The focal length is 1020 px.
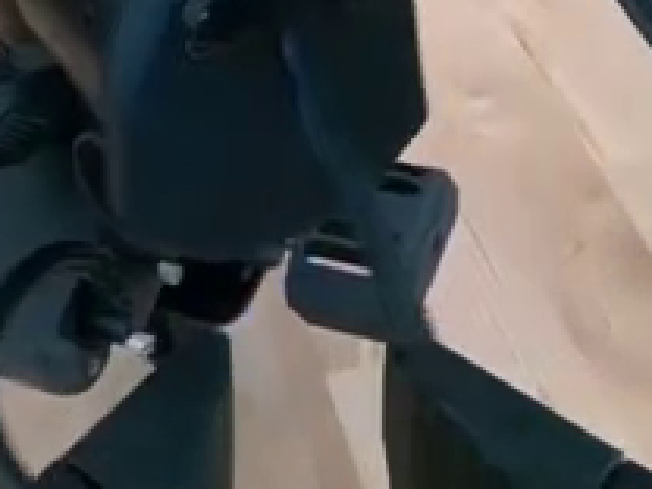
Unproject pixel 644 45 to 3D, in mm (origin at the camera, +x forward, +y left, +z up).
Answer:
(486, -146, 93)

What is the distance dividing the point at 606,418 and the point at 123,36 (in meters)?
0.26

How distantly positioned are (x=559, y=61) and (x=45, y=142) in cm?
28.8

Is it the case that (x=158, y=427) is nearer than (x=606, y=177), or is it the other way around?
(x=158, y=427)

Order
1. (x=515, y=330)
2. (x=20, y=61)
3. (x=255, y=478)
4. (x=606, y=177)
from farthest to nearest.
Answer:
(x=606, y=177) → (x=515, y=330) → (x=255, y=478) → (x=20, y=61)

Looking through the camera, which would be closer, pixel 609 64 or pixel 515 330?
pixel 515 330

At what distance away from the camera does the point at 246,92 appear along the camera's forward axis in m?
0.17

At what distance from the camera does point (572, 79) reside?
0.47 meters

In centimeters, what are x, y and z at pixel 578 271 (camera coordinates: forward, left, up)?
(40.5, -9.6, -1.0)

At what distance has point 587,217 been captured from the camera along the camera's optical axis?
0.42 m

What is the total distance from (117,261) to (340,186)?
0.07m

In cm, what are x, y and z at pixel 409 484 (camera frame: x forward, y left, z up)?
(9.7, -0.7, -2.2)

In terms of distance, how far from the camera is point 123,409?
85 millimetres

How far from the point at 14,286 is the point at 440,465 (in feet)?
0.56

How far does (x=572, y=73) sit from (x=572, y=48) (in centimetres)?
1.7

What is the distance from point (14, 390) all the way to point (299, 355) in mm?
104

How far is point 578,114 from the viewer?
456mm

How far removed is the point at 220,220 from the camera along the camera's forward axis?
188 mm

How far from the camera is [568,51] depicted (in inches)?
18.90

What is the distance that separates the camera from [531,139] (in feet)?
1.46

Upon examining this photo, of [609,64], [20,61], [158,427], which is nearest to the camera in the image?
[158,427]

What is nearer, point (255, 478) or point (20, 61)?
point (20, 61)

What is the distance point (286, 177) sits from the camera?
190 millimetres
